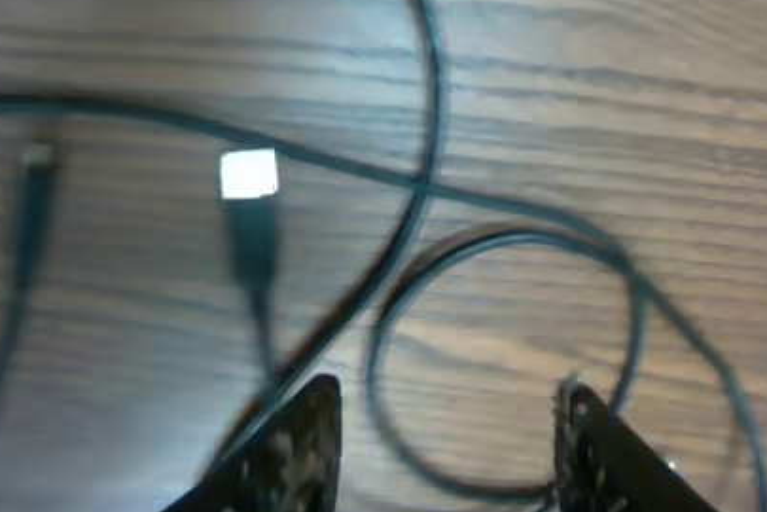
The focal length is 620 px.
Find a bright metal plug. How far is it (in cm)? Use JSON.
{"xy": [247, 177], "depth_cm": 18.4}
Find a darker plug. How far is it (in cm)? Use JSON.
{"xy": [35, 162], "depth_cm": 16.7}
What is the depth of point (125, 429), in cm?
18.9
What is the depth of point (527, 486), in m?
0.242
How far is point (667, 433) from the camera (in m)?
0.258
